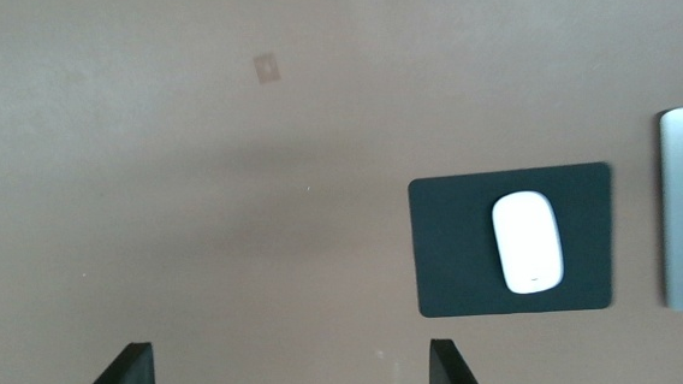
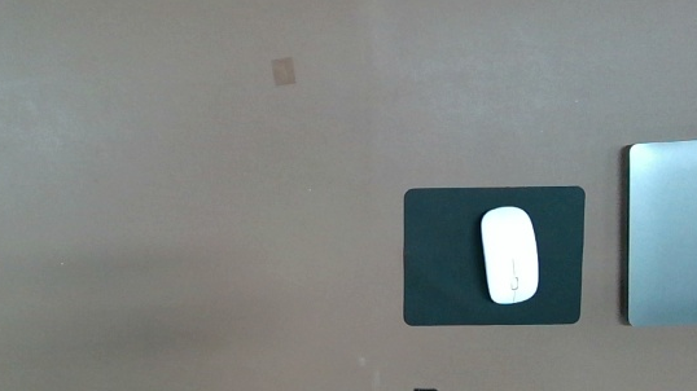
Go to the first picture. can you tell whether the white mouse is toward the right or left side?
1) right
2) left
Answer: 1) right
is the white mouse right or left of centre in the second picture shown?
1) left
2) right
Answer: 2) right
